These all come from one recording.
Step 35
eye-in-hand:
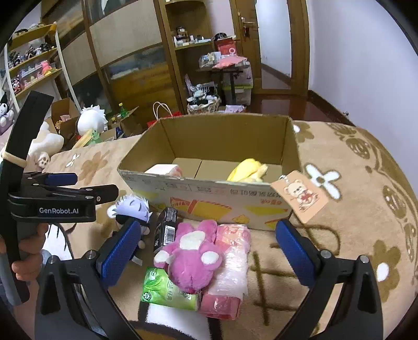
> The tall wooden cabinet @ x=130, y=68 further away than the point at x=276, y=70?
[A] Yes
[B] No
[B] No
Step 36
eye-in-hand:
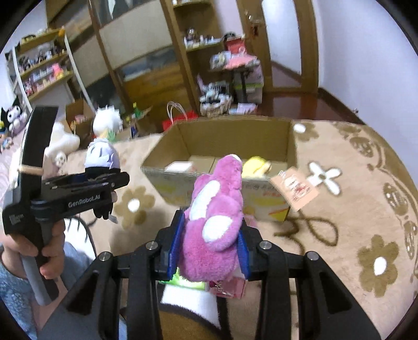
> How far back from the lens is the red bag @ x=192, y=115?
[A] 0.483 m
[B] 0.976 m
[B] 0.976 m
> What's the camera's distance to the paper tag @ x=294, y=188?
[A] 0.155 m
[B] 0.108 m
[A] 0.155 m
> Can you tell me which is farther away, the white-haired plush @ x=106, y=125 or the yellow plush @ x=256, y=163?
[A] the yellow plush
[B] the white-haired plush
[B] the white-haired plush
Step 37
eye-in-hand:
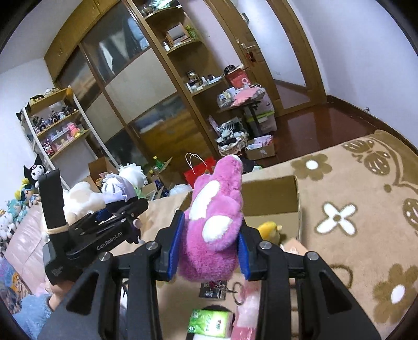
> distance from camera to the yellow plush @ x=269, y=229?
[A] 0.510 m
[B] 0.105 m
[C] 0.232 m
[C] 0.232 m
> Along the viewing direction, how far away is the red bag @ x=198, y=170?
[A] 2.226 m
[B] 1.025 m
[B] 1.025 m
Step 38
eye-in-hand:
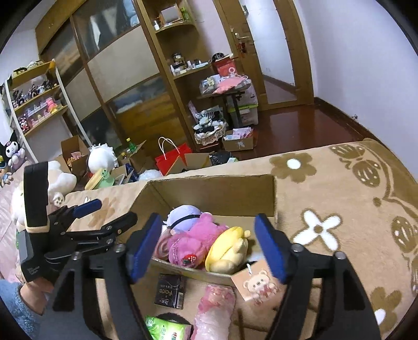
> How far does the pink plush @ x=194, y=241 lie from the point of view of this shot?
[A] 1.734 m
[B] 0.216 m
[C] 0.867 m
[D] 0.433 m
[B] 0.216 m
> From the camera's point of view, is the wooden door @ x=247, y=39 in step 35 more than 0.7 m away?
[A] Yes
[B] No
[A] Yes
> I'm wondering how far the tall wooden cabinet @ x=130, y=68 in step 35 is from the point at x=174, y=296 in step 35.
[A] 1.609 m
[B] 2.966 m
[A] 1.609 m
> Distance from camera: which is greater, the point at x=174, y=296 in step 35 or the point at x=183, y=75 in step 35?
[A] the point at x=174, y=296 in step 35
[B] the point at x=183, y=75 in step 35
[B] the point at x=183, y=75 in step 35
